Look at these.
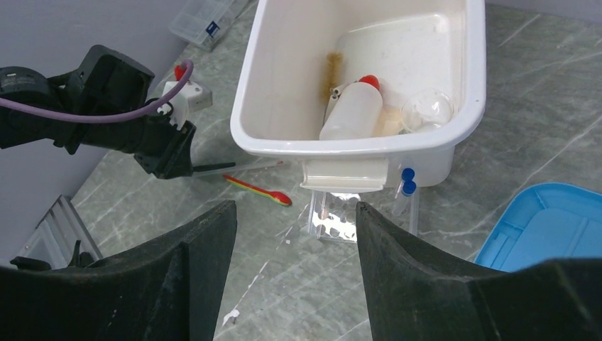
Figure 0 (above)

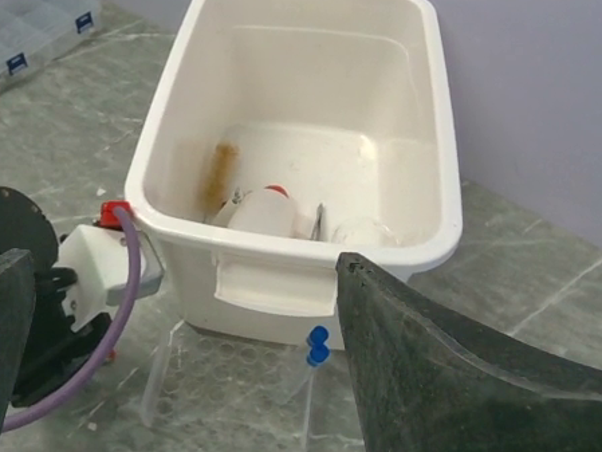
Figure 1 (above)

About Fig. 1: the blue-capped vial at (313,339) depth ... 44.6 cm
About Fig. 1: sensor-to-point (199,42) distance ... 53.2 cm
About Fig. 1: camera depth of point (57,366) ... 39.0 cm
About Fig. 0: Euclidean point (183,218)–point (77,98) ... 26.0 cm
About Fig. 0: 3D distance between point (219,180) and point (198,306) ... 45.3 cm
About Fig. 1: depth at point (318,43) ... 60.5 cm
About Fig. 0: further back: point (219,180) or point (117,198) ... point (117,198)
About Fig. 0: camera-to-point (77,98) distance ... 34.2 cm
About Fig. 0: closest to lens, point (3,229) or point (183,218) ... point (183,218)
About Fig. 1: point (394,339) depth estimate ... 10.9 cm
